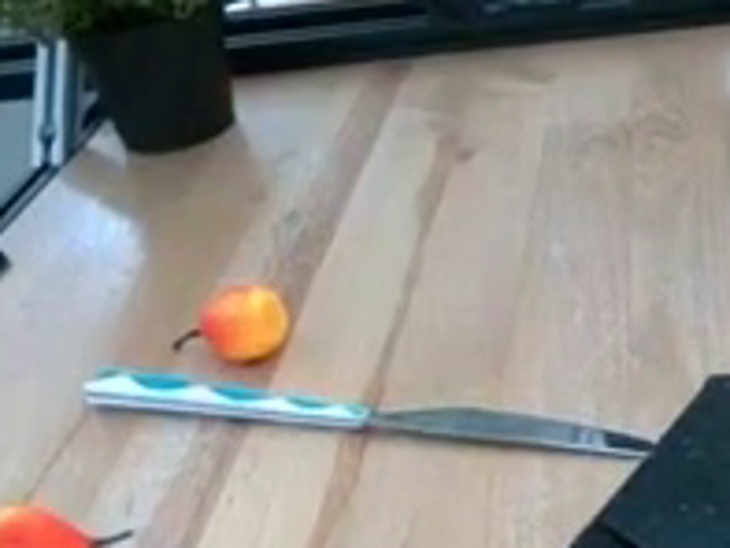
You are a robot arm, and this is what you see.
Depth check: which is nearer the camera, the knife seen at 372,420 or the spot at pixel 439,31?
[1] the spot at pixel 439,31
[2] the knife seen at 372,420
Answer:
2
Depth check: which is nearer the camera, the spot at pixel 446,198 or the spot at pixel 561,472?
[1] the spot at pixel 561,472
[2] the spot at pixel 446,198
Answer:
1
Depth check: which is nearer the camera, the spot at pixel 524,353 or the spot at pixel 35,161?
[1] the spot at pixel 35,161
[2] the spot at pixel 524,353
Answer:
2
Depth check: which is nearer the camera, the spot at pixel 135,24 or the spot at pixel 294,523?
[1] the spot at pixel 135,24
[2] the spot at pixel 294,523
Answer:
2
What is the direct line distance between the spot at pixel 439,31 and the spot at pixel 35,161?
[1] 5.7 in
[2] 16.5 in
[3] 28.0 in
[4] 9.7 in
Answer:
4
